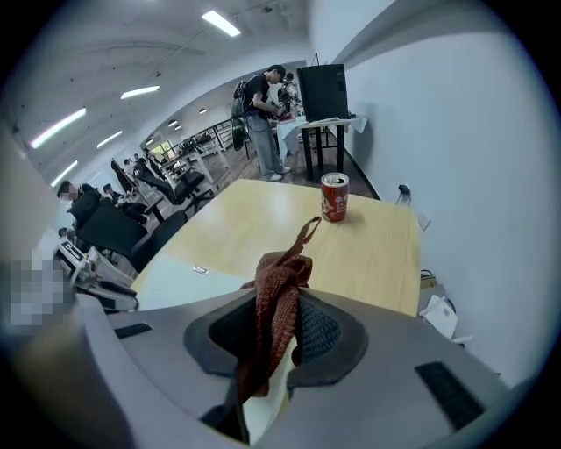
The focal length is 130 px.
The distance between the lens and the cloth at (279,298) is 84 millimeters.
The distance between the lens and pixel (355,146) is 1585 millimeters.
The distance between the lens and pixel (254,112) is 1290 millimeters.
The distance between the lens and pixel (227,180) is 2453 millimeters.
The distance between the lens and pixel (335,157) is 2069 millimeters.
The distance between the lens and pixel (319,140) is 1692 millimeters.
